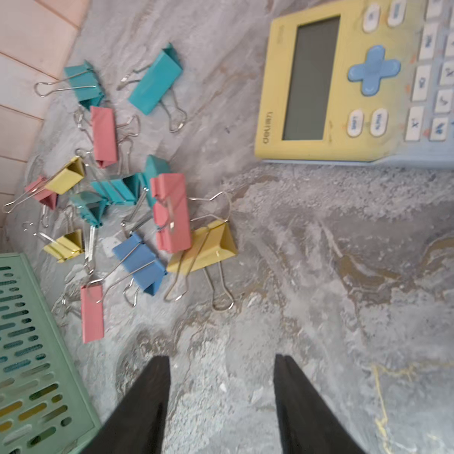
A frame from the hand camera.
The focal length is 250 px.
Q1. Someone named the side of the blue binder clip near x=163, y=73 that the yellow clip near x=70, y=175 is on and got it right. Which side did they name, right or left?
A1. left

Q2. Which way in the image should the blue binder clip near x=163, y=73 be dragged so it ends up nearer the yellow clip near x=70, y=175, left or right?
A2. left

Q3. With view-space z negative in front of the camera, would the pink clip near x=171, y=212 or the yellow clip near x=70, y=175 have a z of greater magnitude? Answer the yellow clip near x=70, y=175 or the pink clip near x=171, y=212.
A3. the yellow clip

Q4. Suppose a radar at the camera lens pinged once. Would the echo off the yellow clip near x=70, y=175 arrive after the echo off the pink clip near x=171, y=212?
A4. yes

